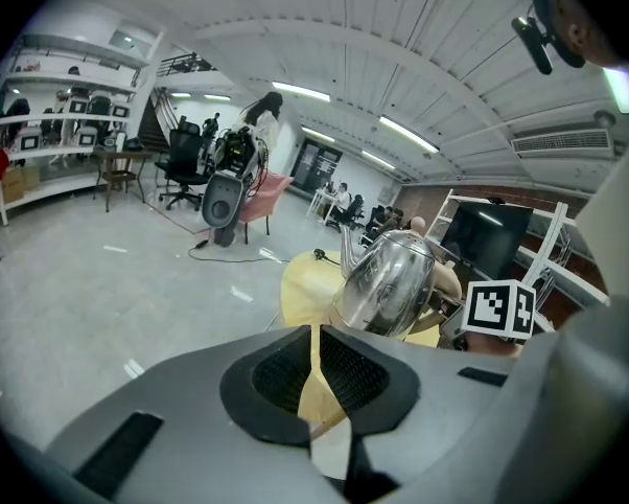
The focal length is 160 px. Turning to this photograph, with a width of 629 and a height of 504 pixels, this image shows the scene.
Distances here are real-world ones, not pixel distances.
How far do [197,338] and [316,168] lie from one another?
5.436 metres

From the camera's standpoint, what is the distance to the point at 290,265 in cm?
41.9

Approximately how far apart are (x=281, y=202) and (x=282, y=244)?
2218 mm

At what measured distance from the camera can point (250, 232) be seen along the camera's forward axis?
203.4cm

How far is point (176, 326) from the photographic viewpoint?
731 millimetres

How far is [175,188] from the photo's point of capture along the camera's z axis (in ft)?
6.507

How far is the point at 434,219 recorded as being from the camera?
3.286 m

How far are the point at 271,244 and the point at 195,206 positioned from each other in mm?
1224

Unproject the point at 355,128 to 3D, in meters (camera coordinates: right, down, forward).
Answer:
(1.177, -3.516, 3.700)

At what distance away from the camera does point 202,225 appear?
5.433 feet

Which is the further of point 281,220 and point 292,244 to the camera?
point 281,220

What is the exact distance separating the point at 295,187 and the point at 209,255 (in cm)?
443.4

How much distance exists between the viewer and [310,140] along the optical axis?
4798 millimetres

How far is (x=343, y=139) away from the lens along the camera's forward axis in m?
4.491

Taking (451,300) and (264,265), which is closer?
(451,300)

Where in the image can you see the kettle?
(387,283)

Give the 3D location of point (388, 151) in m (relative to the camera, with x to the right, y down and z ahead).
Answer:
(2.339, -3.189, 4.208)

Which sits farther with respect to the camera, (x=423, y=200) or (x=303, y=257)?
(x=423, y=200)
